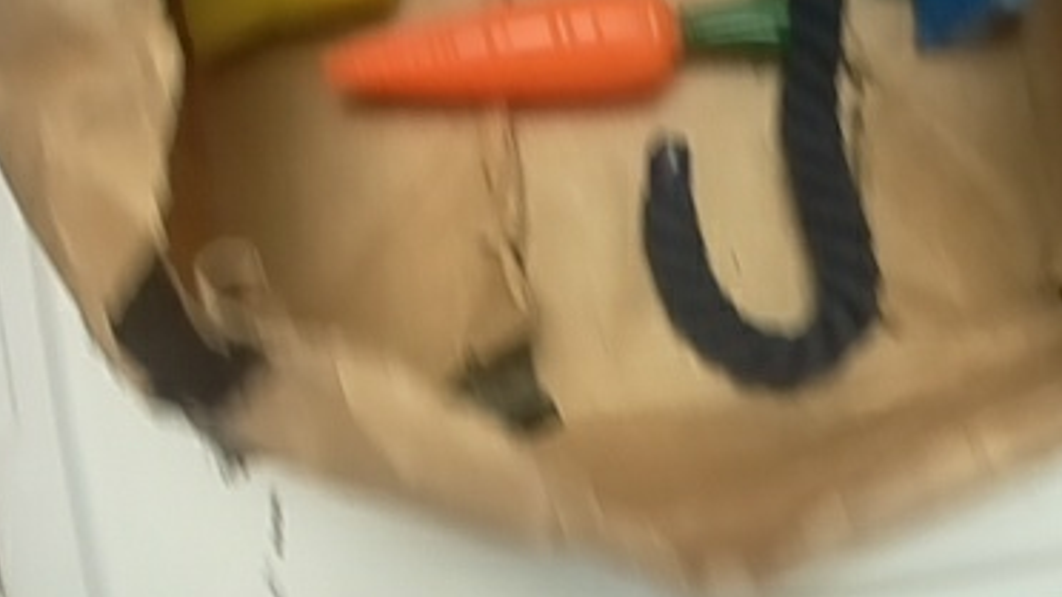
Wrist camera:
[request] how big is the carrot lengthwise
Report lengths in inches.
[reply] 3.7 inches
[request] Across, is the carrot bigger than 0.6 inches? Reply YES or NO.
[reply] YES
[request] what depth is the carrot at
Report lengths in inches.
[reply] 9.8 inches
